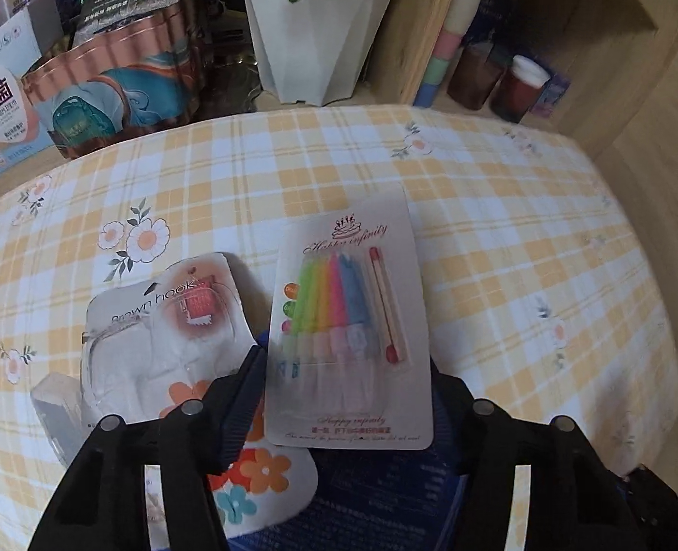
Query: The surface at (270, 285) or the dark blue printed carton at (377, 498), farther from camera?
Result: the surface at (270, 285)
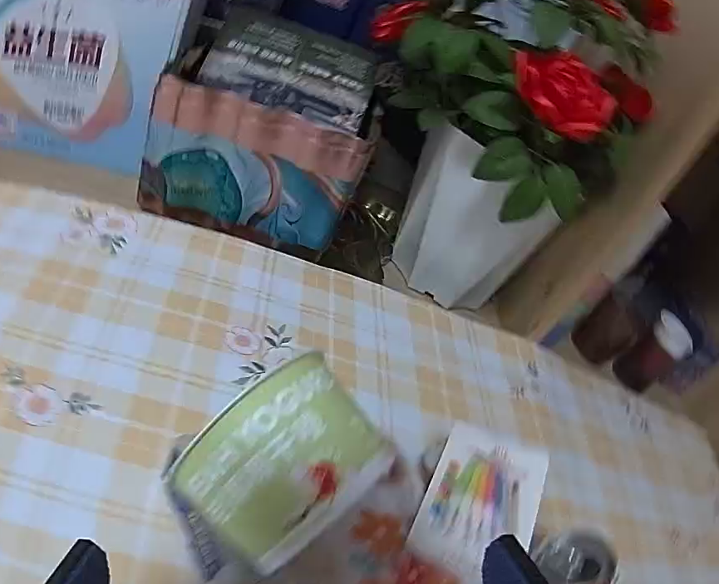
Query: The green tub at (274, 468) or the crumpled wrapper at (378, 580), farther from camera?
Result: the crumpled wrapper
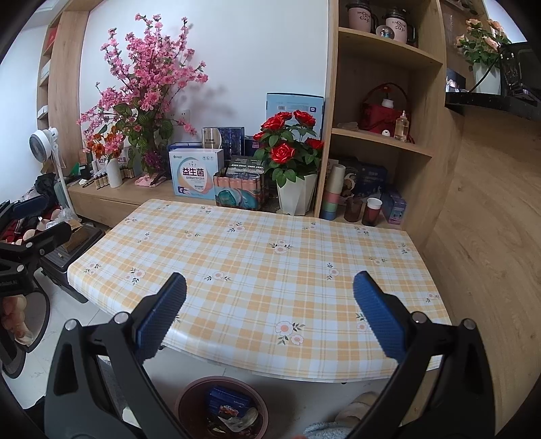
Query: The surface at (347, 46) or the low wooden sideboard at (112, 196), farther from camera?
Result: the low wooden sideboard at (112, 196)
